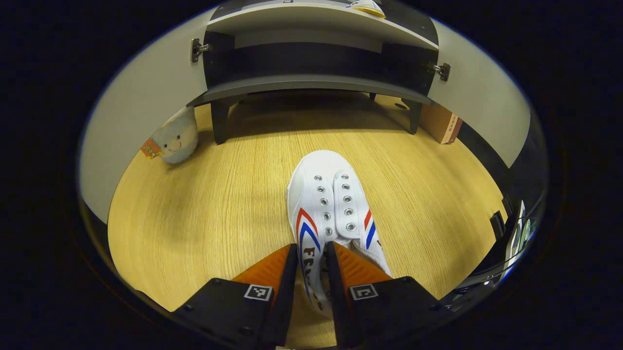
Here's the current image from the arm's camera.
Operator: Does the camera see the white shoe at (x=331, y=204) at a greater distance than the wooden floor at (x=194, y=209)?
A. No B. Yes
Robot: A
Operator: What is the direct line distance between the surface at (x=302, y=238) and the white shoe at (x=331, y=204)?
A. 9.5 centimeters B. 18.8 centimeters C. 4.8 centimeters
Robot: C
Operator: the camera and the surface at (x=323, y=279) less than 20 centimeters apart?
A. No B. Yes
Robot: B
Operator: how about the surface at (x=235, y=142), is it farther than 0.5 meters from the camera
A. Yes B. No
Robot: B
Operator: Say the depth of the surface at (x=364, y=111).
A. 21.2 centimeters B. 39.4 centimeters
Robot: B
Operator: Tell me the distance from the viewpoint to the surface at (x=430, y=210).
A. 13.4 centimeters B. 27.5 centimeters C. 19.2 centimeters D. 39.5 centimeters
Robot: C
